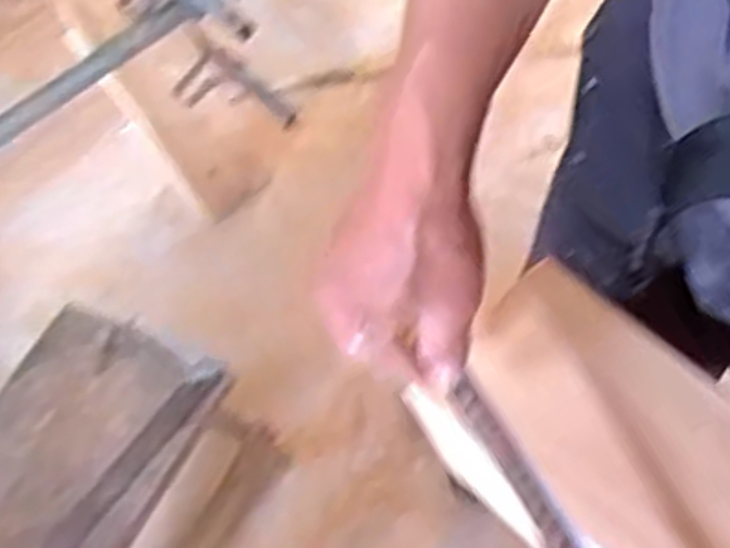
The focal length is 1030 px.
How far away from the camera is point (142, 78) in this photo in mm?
1324

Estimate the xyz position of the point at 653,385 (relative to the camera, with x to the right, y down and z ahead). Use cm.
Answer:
(15.9, 6.1, 54.5)

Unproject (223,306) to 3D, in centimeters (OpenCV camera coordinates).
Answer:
(-17.5, 4.4, 149.6)

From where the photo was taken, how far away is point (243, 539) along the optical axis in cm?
133.2

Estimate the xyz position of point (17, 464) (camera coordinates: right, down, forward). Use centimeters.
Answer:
(-32.7, 19.0, 113.7)

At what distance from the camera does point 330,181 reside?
1634 mm

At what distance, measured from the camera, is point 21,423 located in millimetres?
1176

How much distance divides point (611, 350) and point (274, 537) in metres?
0.867

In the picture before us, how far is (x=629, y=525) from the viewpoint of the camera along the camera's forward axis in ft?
1.670

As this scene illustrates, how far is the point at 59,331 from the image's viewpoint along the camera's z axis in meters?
1.228

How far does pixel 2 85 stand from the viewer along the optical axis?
1.229 meters

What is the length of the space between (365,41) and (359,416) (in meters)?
0.638

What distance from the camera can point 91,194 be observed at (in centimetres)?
170.9

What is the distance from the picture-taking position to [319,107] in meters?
1.639
